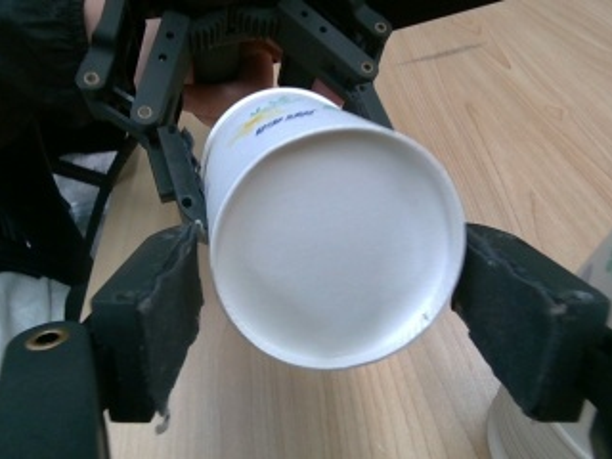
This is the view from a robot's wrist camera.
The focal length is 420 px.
### Guess how far the cup @ (333,224) is from the lens. Tell me briefly.
84 millimeters, roughly.

### What's the depth of pixel (458,94) in this frame? Tell me briefly.
The depth is 385 millimeters.

### How far does pixel (601,316) lie from the point of view of this shot? Tell me briefly.
I'd say 67 millimeters.

### Is pixel (253,423) more than 500 millimeters from where the picture was taken?
no

### Between pixel (555,314) and the cup @ (333,224), what's the distance? Tell me briefly.
That's roughly 41 millimeters.

### Camera distance of pixel (479,387)? Tell me briefly.
The depth is 228 millimeters.

### pixel (144,312) or pixel (408,400) nearer to camera
Tell me briefly.
I'd say pixel (144,312).

